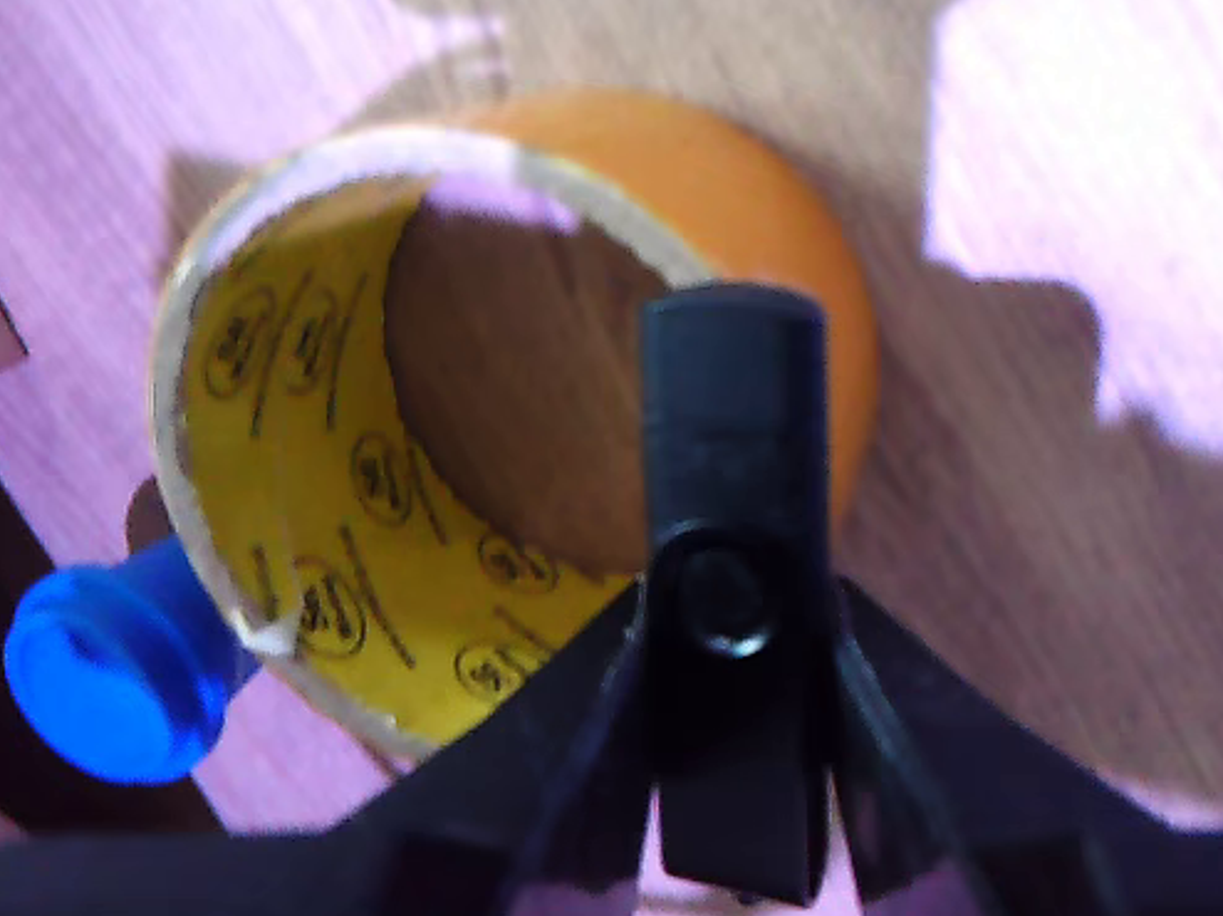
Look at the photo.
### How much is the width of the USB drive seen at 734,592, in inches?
Around 0.7 inches.

